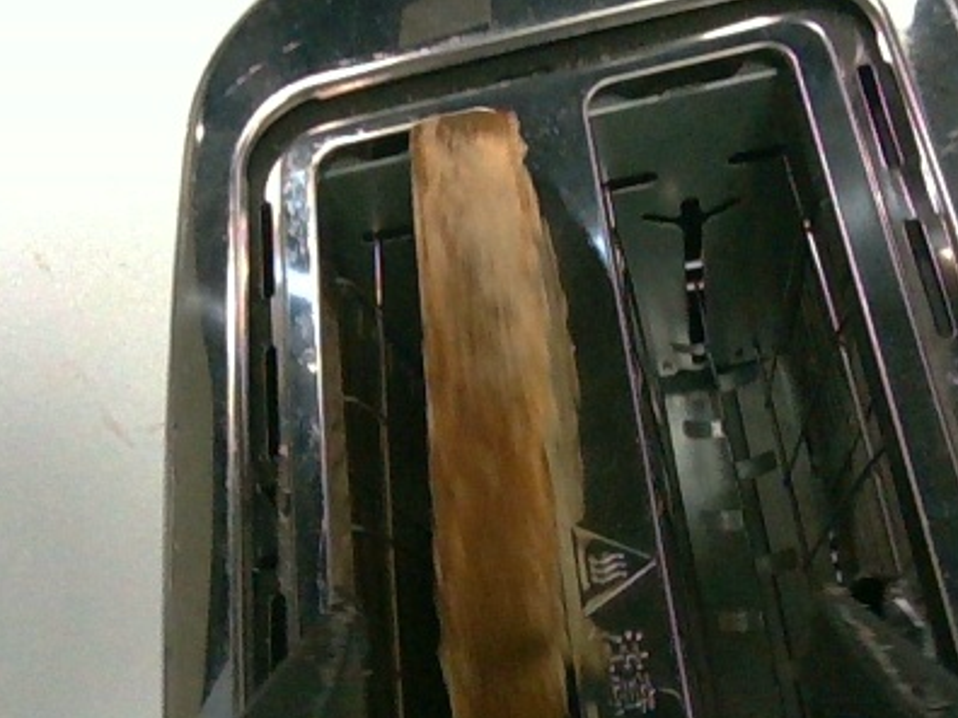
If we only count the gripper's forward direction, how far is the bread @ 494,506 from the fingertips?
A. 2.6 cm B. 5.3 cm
A
